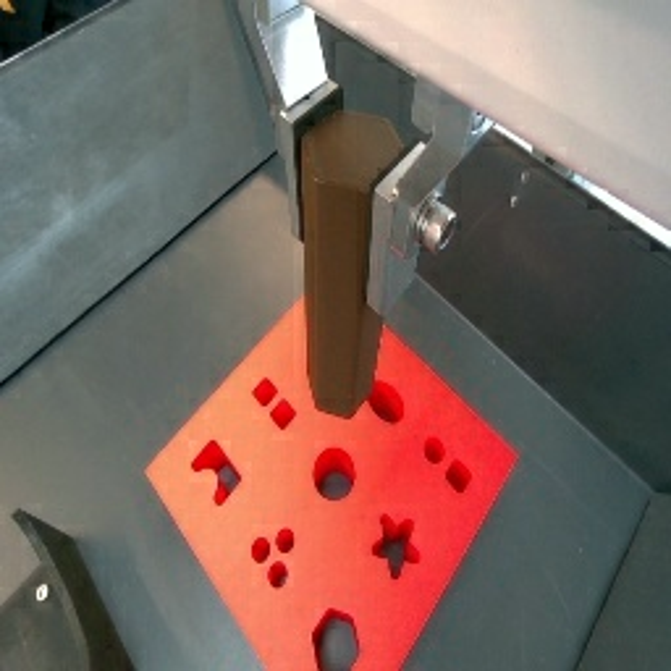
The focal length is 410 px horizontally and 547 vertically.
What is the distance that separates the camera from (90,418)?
1.404 ft

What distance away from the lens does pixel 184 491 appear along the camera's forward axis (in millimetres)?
344

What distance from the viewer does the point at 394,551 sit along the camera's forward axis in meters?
0.348

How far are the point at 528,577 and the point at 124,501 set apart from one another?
374mm

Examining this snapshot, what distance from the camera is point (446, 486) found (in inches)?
13.38

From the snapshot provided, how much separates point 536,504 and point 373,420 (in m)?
0.166

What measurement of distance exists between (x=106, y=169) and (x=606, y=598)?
24.07 inches

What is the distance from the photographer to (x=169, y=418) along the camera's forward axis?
0.425 m

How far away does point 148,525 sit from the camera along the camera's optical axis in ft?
1.252

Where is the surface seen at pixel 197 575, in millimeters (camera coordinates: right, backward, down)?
(-116, -362, 161)

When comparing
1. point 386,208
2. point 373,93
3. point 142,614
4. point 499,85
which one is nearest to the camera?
point 499,85

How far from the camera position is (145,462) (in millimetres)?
406

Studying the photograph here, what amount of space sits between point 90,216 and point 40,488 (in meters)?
0.233

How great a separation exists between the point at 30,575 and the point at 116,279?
24.9 centimetres

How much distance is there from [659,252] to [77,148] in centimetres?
56.9

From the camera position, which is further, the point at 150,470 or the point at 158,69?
the point at 158,69

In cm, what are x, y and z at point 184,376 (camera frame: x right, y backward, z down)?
(-15.6, -44.5, 3.4)

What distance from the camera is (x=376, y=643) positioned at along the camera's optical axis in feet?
0.967

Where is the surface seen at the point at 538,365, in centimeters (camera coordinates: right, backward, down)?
(21.5, -41.6, 2.3)

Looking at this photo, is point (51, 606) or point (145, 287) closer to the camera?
point (51, 606)

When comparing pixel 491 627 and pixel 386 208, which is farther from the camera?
pixel 491 627

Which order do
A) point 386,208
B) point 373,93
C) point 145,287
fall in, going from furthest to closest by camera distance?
point 145,287 > point 373,93 > point 386,208

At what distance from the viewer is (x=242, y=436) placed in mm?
363
